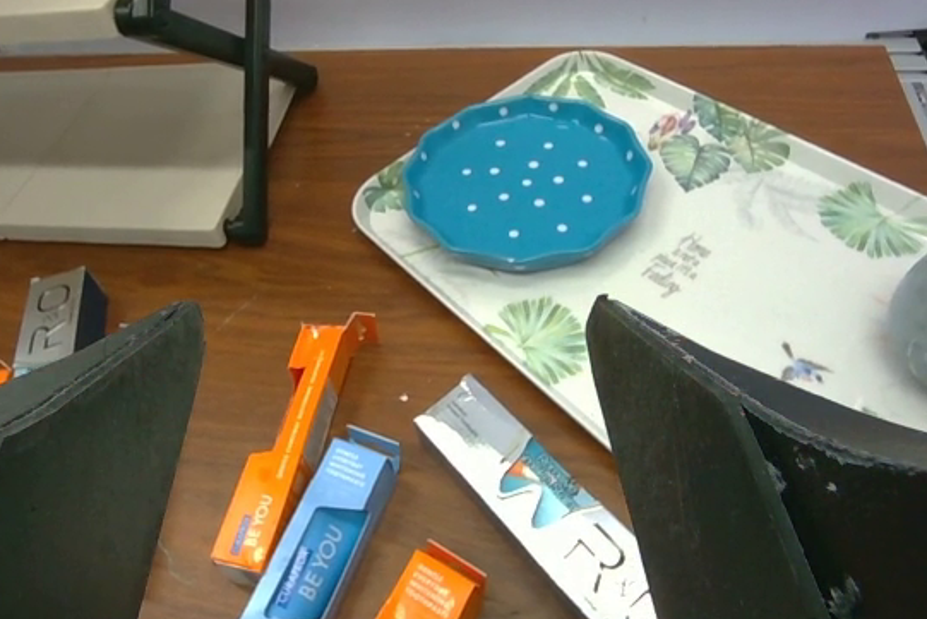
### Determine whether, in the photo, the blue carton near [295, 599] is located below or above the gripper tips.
below

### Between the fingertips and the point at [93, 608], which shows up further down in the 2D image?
the point at [93, 608]

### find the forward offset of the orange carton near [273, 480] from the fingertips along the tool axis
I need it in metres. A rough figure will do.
0.06

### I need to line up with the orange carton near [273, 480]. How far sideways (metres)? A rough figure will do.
0.07 left

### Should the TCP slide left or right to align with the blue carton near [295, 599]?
left

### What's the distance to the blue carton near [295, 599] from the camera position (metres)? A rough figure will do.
0.36

